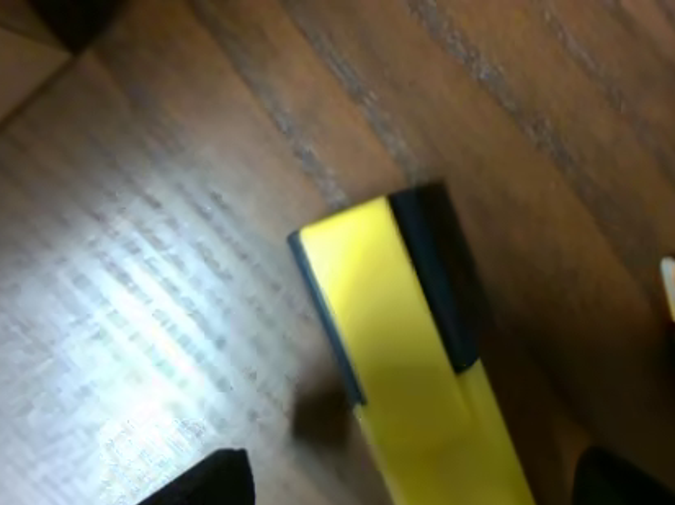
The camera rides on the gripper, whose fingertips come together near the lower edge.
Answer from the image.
- up or down, tool frame, gripper line to the yellow highlighter seen at (x=414, y=393), how far
- Shift 1.8 centimetres up to line up.
- How much left-right adjustment before the fingers are lined up with the yellow highlighter seen at (x=414, y=393)?
- Around 0.1 centimetres to the right.
